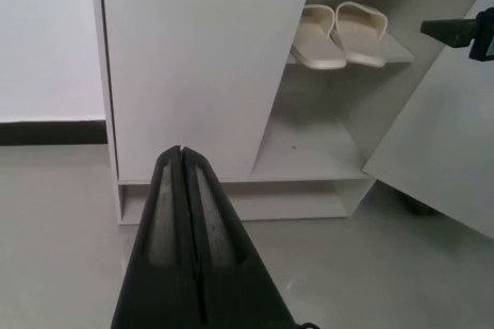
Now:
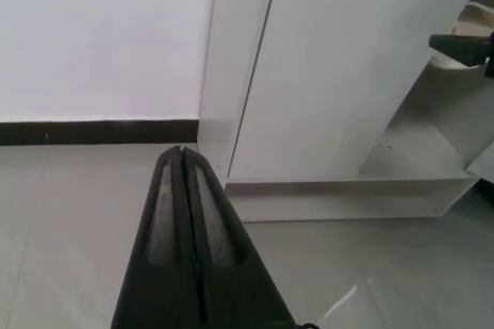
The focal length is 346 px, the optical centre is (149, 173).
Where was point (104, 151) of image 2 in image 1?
[23, 152]
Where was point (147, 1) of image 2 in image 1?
[41, 1]
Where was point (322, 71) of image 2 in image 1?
[178, 69]
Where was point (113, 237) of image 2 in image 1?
[14, 239]
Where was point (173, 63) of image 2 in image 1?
[79, 63]
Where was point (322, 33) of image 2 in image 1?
[164, 30]
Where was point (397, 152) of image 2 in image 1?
[301, 152]
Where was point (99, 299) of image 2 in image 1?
out of view
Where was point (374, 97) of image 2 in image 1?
[243, 95]
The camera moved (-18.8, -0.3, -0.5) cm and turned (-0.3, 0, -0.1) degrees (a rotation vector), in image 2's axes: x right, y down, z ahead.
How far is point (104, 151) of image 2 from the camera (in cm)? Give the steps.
In image 1: (23, 152)
Lens distortion: small
Without the rotation = (23, 152) rotated by (0.3, 0, 0.1) degrees = (23, 150)
Parallax in x = 23 − 104 = -81 px
Pixels from centre = 23 − 149 = -126 px
Depth = (focal length × move right − pixels from centre × move ahead) ÷ parallax = (346 × (-18.8) − (-126) × (-0.5)) ÷ (-81) = (-6504.8 − 63) ÷ (-81) = -6567.8 ÷ (-81) = 81.1 cm
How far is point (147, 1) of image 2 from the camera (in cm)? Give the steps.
In image 1: (41, 1)
Lens distortion: small
Without the rotation = (41, 1) rotated by (0.3, 0, 0.1) degrees = (41, -1)
Parallax in x = 41 − 147 = -106 px
Pixels from centre = 41 − 149 = -108 px
Depth = (focal length × move right − pixels from centre × move ahead) ÷ parallax = (346 × (-18.8) − (-108) × (-0.5)) ÷ (-106) = (-6504.8 − 54) ÷ (-106) = -6558.8 ÷ (-106) = 61.9 cm
